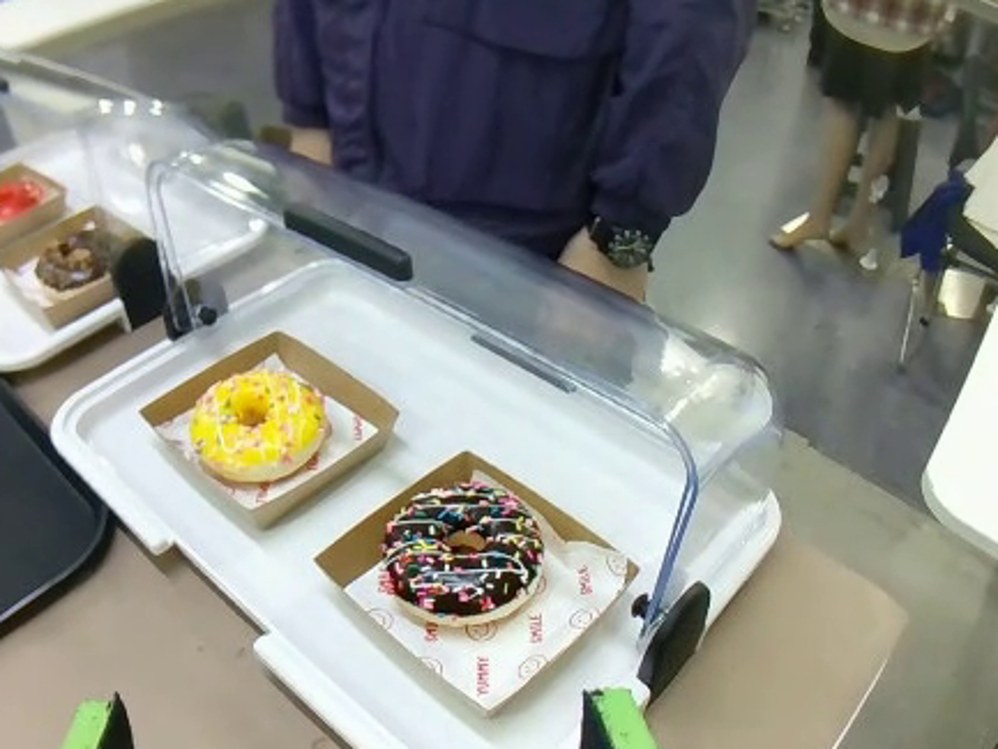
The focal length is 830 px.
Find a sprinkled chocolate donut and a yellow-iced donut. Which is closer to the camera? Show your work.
Sprinkled chocolate donut: at (462, 549), depth ~ 46.9 cm
Yellow-iced donut: at (261, 427), depth ~ 55.5 cm
Comparison: 46.9 < 55.5
Answer: sprinkled chocolate donut
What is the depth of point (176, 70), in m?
1.939
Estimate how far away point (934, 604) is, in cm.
146.3
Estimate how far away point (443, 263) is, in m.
0.411
